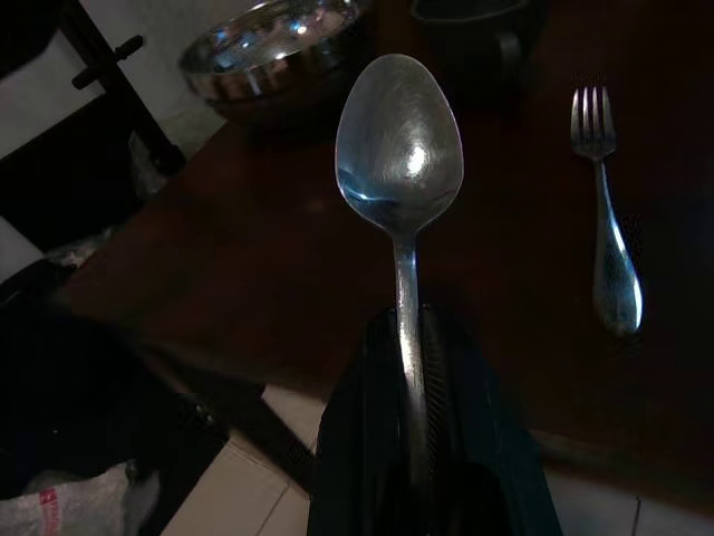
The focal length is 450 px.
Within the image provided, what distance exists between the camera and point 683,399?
14.7cm

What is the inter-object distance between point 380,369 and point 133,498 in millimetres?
1065

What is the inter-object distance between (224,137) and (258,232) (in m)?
0.150

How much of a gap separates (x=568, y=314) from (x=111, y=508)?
102.6 cm

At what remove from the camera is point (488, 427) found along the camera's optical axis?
71mm

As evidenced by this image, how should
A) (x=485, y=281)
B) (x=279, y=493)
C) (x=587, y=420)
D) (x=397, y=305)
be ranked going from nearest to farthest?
(x=397, y=305) → (x=587, y=420) → (x=485, y=281) → (x=279, y=493)

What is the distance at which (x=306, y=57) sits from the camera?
31.3cm

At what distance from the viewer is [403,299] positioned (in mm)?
106

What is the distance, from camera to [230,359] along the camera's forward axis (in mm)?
219

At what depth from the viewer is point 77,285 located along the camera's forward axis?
30.3 cm

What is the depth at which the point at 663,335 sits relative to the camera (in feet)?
0.537

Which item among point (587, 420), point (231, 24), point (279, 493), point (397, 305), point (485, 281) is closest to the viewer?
point (397, 305)

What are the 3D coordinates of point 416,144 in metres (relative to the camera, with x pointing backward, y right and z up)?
(-0.126, 0.017, 0.032)

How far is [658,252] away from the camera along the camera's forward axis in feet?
0.617

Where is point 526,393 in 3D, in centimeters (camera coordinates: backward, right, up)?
(-16.3, 6.1, -4.7)

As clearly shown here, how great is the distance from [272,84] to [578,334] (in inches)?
10.17

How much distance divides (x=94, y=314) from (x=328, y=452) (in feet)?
0.833

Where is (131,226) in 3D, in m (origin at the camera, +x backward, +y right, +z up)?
(-0.336, -0.165, 0.026)

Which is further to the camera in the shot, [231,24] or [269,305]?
[231,24]

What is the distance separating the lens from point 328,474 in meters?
0.067

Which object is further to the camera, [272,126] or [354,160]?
[272,126]

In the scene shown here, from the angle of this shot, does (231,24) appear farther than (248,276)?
Yes

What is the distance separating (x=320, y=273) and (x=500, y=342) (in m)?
0.100
